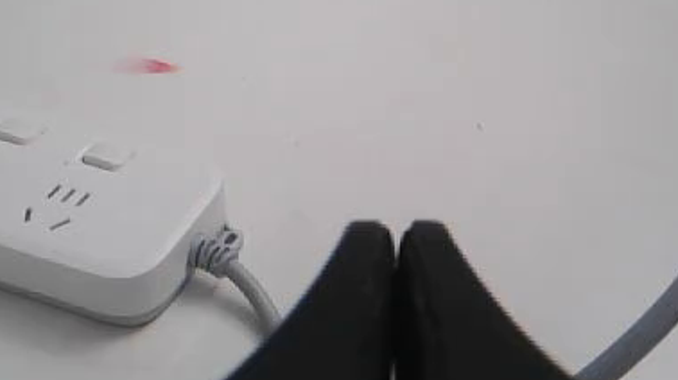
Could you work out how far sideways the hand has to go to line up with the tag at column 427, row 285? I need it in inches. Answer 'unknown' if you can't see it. unknown
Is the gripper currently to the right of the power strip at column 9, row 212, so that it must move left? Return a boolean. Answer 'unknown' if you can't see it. True
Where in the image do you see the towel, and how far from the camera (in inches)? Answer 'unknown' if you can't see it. unknown
